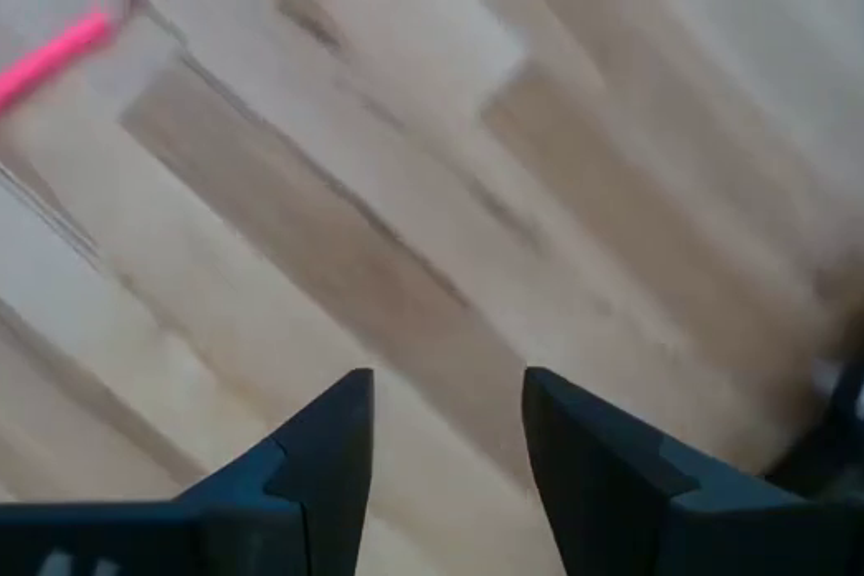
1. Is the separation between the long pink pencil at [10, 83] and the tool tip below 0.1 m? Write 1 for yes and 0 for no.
0
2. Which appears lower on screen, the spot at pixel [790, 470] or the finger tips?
the spot at pixel [790, 470]
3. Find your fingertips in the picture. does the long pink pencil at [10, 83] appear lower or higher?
higher
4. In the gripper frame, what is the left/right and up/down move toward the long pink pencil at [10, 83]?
left: 0.164 m; up: 0.062 m
